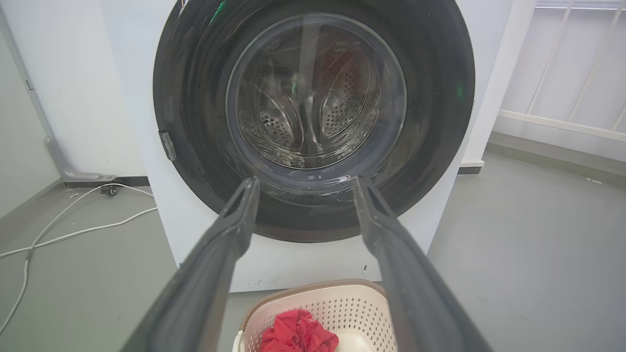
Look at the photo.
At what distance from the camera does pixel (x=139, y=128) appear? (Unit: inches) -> 15.2 inches
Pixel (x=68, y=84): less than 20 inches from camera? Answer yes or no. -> No
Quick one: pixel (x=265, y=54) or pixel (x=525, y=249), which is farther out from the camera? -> Pixel (x=525, y=249)
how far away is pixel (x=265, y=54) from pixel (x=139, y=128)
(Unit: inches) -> 9.3 inches
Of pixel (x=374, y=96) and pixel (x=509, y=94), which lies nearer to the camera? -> Pixel (x=374, y=96)
